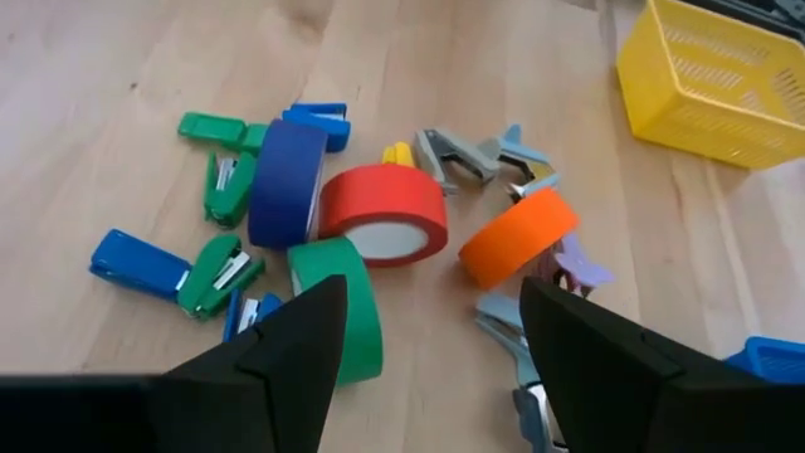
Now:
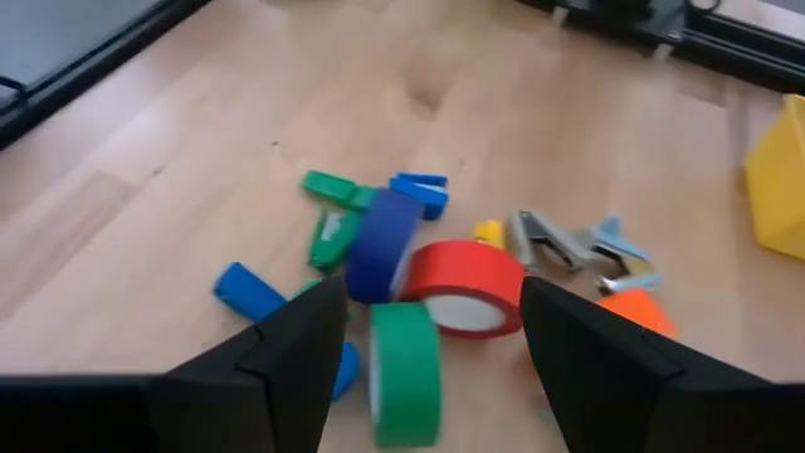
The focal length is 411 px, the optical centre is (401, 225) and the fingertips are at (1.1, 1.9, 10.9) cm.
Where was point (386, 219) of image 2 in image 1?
[291, 156]
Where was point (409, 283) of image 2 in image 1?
[324, 219]
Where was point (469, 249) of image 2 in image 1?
[383, 173]
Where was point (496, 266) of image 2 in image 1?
[412, 186]
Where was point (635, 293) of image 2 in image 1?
[545, 192]
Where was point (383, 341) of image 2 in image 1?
[308, 284]
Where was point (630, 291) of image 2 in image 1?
[541, 191]
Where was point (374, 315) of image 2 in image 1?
[292, 259]
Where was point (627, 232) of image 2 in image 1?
[527, 138]
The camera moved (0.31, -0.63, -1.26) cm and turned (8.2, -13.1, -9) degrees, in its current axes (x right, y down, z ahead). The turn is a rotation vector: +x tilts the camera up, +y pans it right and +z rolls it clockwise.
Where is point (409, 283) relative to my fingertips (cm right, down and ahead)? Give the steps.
Match in image 1: (324, 219)
Lens distortion: small
Without the rotation = (324, 219) rotated by (-8.2, 13.1, 9) degrees = (416, 273)
Disparity in y = 273 - 283 = -10 px
Pixels from centre = 273 - 225 = 48 px
Depth = (focal length × move down - pixels from centre × move ahead) / disparity = (411 × (-0.63) - 48 × (-1.26)) / (-10) = (-258.93 - (-60.48)) / (-10) = -198.45 / (-10) = 19.8 cm
Right of the camera = (x - centre x) × depth / focal length = (409 - 401) × 19.8 / 411 = 0.4 cm
Down from the camera = (y - centre y) × depth / focal length = (283 - 225) × 19.8 / 411 = 2.8 cm
From the fingertips = (right, down, depth) - fingertips = (0.4, 2.8, 19.8) - (1.1, 1.9, 10.9) = (-0.7, 0.9, 8.9) cm
If I closed now, would that point be between the fingertips? no
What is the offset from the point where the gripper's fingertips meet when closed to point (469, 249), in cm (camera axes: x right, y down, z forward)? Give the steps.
Match in image 1: (383, 173)
Lens distortion: small
Without the rotation = (383, 173) rotated by (-8.2, 13.1, 9) degrees = (481, 237)
Disparity in x = 481 - 469 = 12 px
Pixels from centre = 481 - 401 = 80 px
Depth = (focal length × move right - pixels from centre × move ahead) / disparity = (411 × 0.31 - 80 × (-1.26)) / 12 = (127.41 - (-100.8)) / 12 = 228.21 / 12 = 19.0 cm
Right of the camera = (x - centre x) × depth / focal length = (469 - 401) × 19.0 / 411 = 3.1 cm
Down from the camera = (y - centre y) × depth / focal length = (249 - 225) × 19.0 / 411 = 1.1 cm
From the fingertips = (right, down, depth) - fingertips = (3.1, 1.1, 19.0) - (1.1, 1.9, 10.9) = (2.0, -0.8, 8.1) cm
If I closed now, would that point be between the fingertips? no
